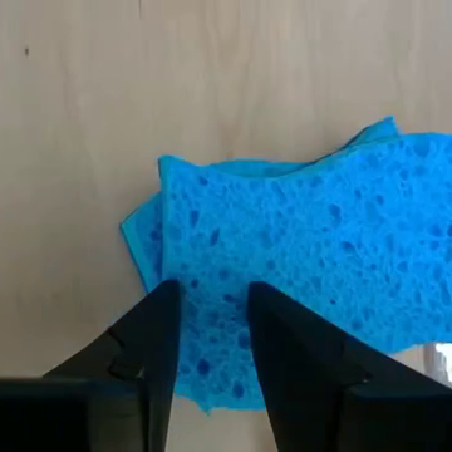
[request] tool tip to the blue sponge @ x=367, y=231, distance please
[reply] 58 mm
